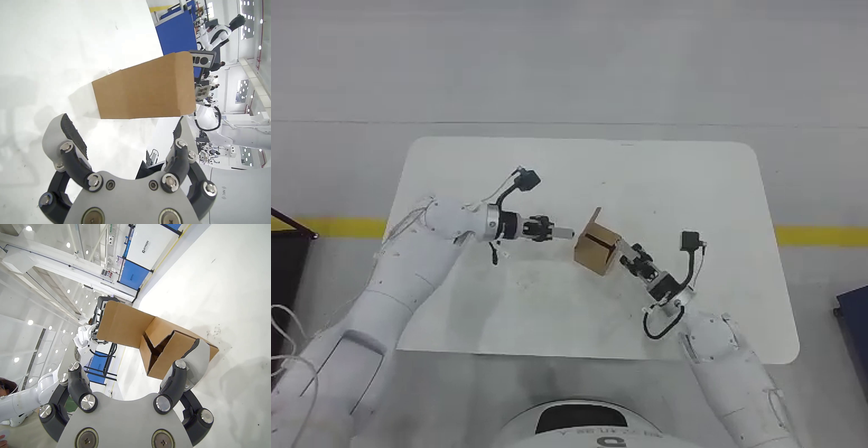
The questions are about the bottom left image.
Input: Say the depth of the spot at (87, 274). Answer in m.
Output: Roughly 3.16 metres.
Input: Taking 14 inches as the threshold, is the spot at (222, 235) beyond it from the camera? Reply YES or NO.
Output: NO
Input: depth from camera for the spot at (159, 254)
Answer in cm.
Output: The camera is 269 centimetres from the spot at (159, 254).
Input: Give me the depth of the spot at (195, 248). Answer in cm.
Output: It's 28 centimetres away.
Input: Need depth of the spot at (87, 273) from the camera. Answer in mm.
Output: I'd estimate 3167 millimetres.
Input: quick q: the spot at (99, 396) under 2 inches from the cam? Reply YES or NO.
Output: NO
